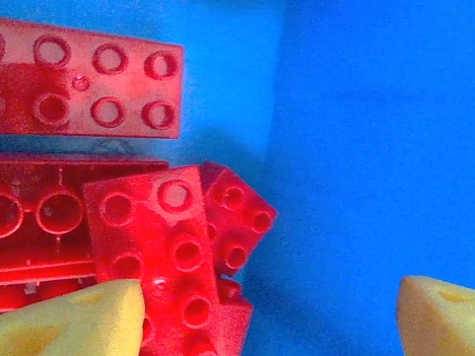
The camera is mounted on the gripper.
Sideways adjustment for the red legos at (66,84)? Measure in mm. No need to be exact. 59 mm left
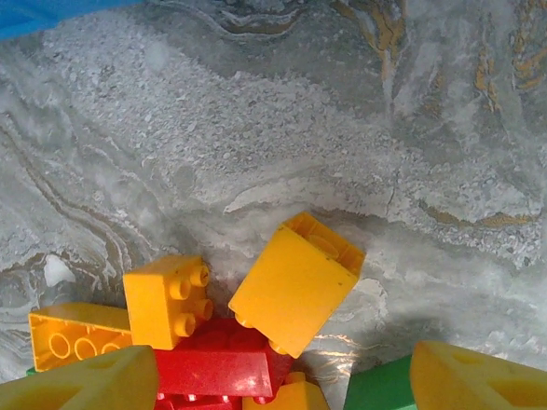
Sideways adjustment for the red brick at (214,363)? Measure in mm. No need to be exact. 26 mm left
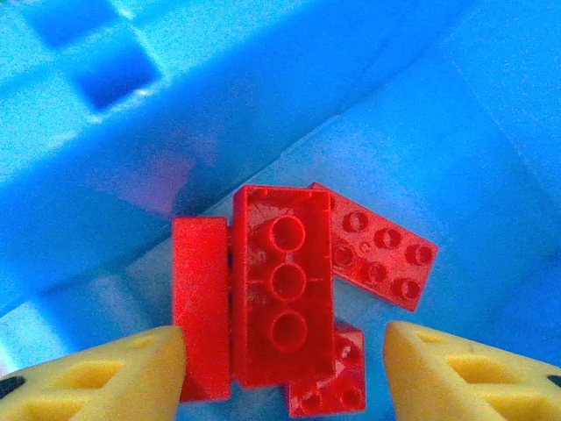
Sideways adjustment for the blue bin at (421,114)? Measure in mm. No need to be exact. 73 mm right
